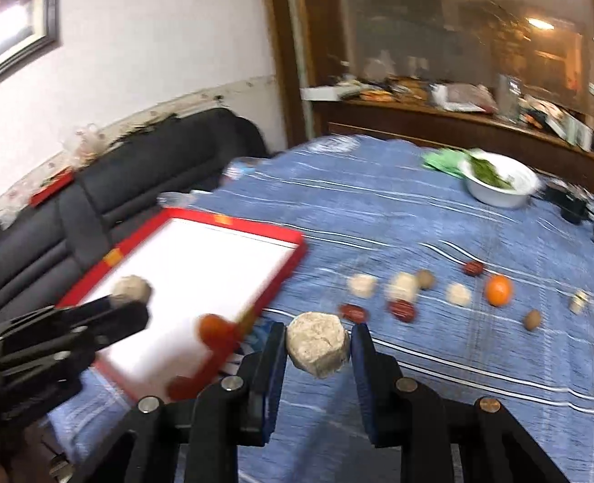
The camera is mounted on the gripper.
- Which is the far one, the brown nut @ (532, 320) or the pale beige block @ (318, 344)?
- The brown nut.
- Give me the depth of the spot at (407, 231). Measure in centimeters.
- 33.8 cm.
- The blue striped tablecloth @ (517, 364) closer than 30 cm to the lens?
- Yes.
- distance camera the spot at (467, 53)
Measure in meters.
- 0.656 m.
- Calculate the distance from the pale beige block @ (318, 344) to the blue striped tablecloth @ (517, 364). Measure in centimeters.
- 19.4 cm.
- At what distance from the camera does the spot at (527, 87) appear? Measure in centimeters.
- 54.8 cm.
